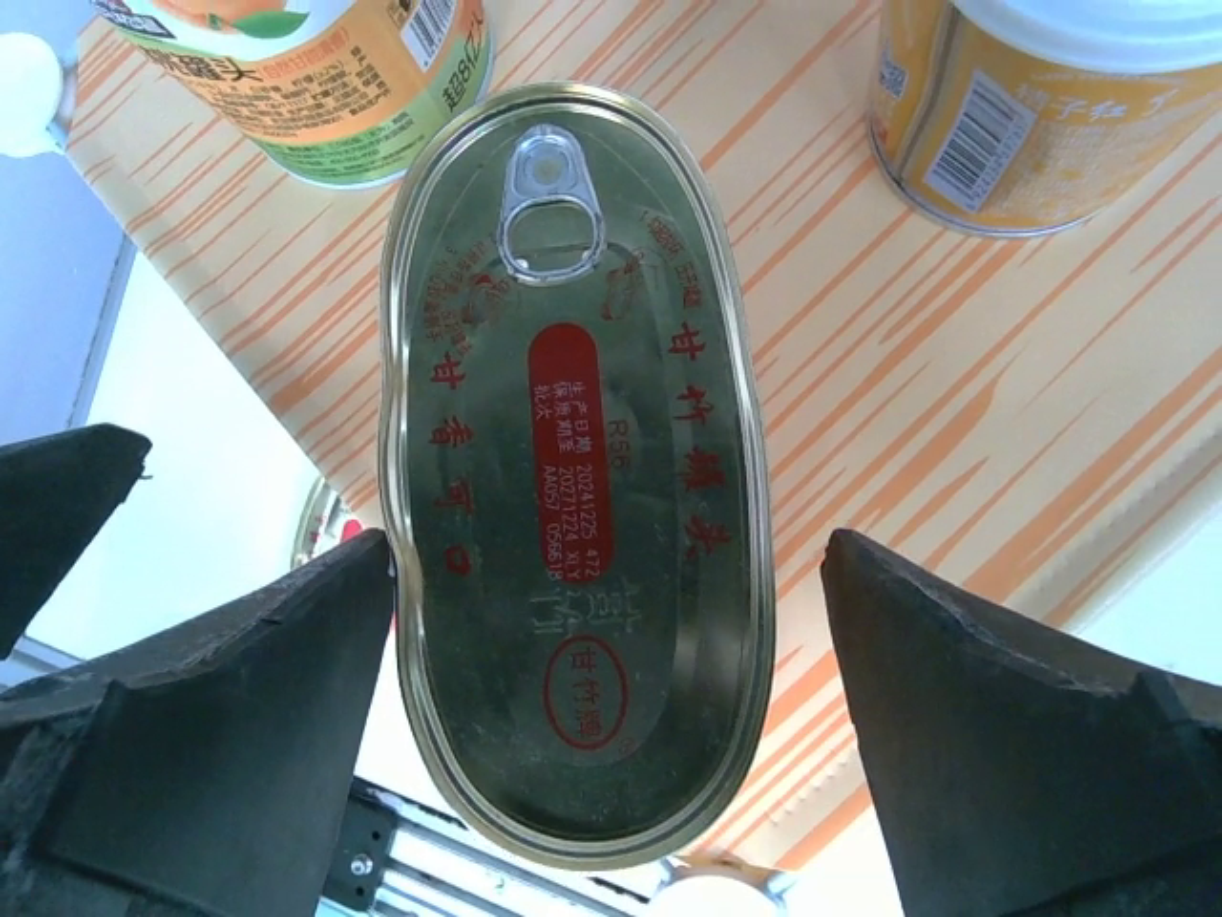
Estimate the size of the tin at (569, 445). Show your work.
Real span ≈ 14.9 cm
Opposite edges: (537, 87), (608, 867)
Span in the image = √((608 − 537)² + (867 − 87)²) = 783 px
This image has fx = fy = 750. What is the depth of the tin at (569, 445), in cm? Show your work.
Distance = focal length × real span ÷ span in the image = 750 × 14.9 ÷ 783 = 14.3 cm
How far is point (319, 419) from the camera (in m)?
0.19
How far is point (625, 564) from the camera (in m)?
0.14
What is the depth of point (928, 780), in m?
0.10
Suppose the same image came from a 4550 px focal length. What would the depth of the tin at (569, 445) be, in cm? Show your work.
Distance = focal length × real span ÷ span in the image = 4550 × 14.9 ÷ 783 = 86.6 cm
